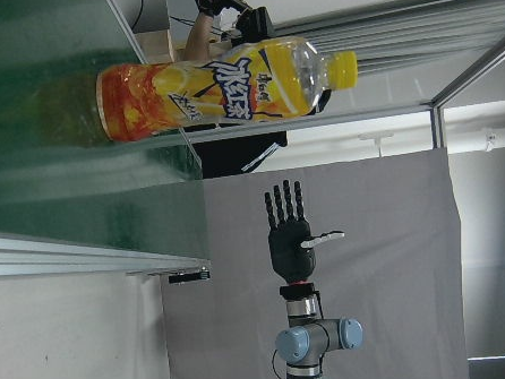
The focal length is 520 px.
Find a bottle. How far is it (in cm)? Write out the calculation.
Location: (268, 80)
Endpoints: (223, 55), (232, 122)
Apparent size = √((232 - 223)² + (122 - 55)²) = 68 px
Physical size ≈ 5.4 cm
Distance = focal length × physical size / apparent size = 520 × 5.4 / 68 = 41.3 cm
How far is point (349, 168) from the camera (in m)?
1.628
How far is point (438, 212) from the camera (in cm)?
159.8
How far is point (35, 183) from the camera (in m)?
0.297
